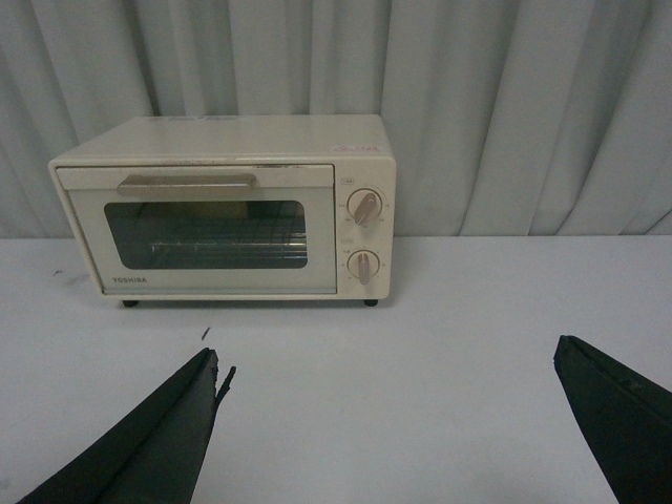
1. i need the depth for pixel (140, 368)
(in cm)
around 44.6 centimetres
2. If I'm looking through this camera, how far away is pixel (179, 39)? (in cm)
around 50.2 centimetres
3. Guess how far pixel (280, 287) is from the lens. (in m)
around 0.499 metres
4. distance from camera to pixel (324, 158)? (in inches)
around 16.2 inches
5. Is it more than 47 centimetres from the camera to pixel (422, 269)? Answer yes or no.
yes
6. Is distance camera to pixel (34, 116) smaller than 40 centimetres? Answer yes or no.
no
